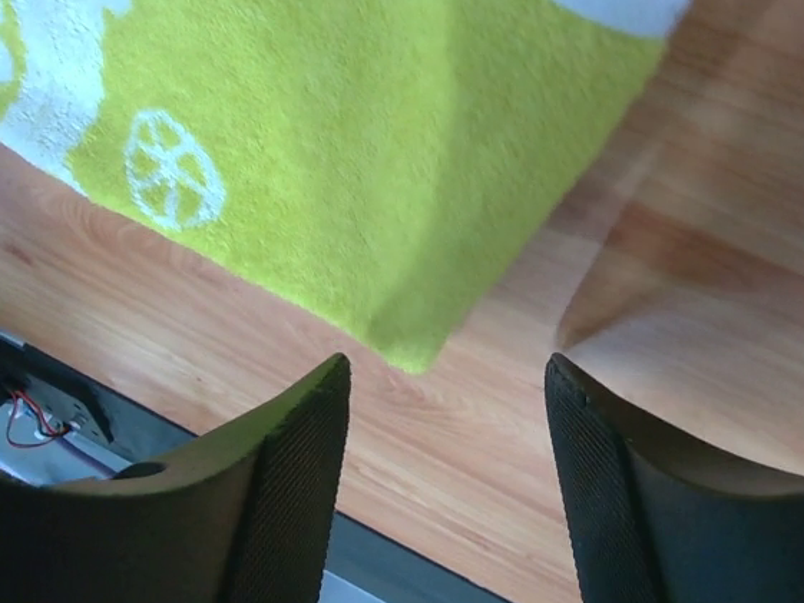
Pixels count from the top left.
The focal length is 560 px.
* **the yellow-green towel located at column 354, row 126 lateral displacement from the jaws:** left 1.8 cm
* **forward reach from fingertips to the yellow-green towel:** 1.6 cm
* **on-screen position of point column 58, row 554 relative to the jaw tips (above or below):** below
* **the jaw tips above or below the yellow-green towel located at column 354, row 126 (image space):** below
